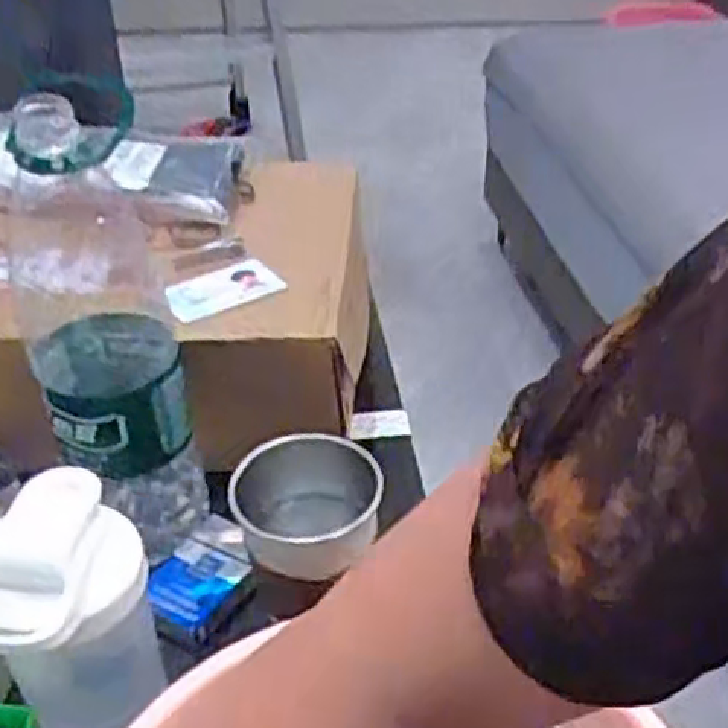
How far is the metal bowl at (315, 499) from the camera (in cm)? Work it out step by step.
Endpoints: (227, 497), (382, 497)
True size ≈ 8.9 cm
Apparent size = 382 - 227 = 155 px
Focal length ≈ 1030 px
Depth = focal length · true size / apparent size = 1030 · 8.9 / 155 = 59.1 cm
